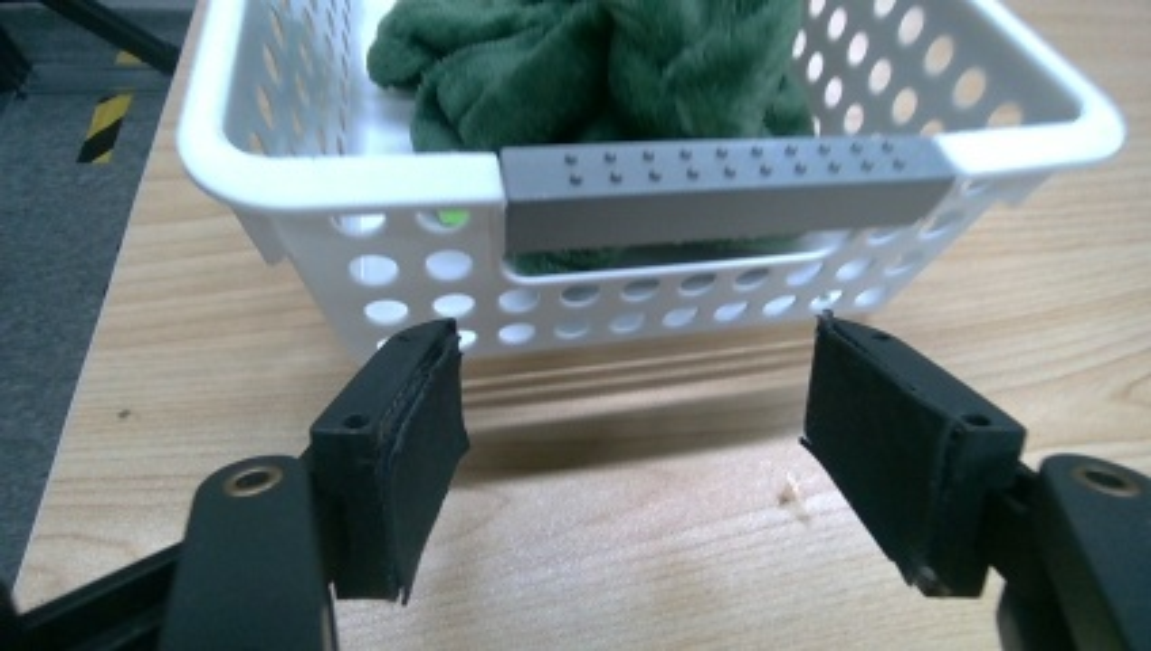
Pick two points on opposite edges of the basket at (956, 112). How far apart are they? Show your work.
Actual span ≈ 15.6 cm
Edge pixels: (196, 179), (1041, 179)
Apparent span = 1041 − 196 = 845 px
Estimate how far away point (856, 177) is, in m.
0.101
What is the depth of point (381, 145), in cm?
19.8
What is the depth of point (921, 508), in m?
0.073
